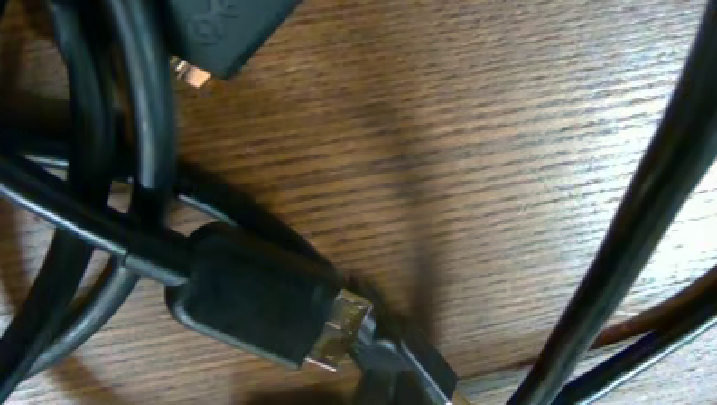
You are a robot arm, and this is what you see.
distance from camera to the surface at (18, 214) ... 101 mm
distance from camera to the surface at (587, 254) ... 113 mm
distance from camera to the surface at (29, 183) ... 79 mm
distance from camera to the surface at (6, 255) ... 104 mm
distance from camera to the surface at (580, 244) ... 112 mm
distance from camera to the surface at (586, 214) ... 109 mm
